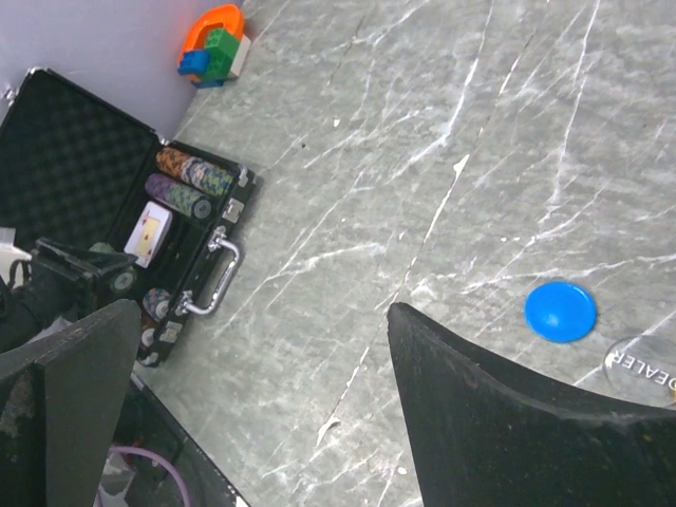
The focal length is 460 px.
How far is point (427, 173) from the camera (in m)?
0.481
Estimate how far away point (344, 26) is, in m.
0.622
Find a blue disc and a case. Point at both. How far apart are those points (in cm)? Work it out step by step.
Blue disc: at (560, 312), depth: about 36.8 cm
Case: at (64, 181), depth: about 69.2 cm
Difference across the image: about 57.3 cm
Depth difference = 69.2 - 36.8 = 32.4 cm
Total distance = sqrt(difference across the image^2 + depth difference^2) = sqrt(57.3^2 + 32.4^2) = 65.8 cm
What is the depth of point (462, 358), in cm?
9.3
